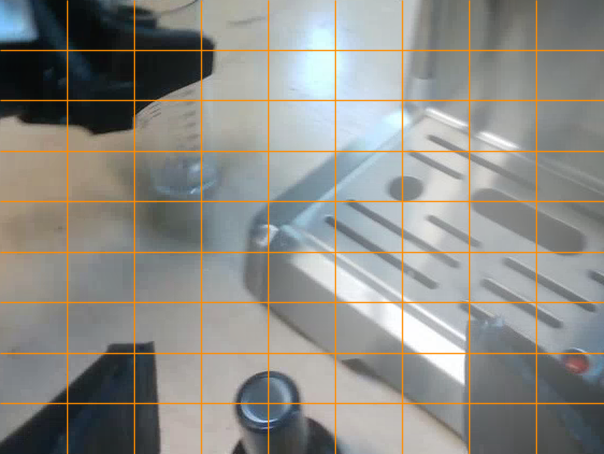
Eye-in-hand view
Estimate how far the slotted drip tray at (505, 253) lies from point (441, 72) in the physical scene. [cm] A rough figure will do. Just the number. 10
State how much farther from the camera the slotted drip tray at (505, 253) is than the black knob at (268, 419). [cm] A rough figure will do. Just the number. 6
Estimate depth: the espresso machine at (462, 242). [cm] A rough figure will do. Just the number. 30
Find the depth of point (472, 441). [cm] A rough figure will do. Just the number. 11
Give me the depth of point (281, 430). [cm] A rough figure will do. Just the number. 23
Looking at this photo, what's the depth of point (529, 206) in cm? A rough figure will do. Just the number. 31
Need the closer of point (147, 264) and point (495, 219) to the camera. point (495, 219)
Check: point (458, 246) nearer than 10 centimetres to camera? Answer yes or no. no
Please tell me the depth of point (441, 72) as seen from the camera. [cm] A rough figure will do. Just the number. 34
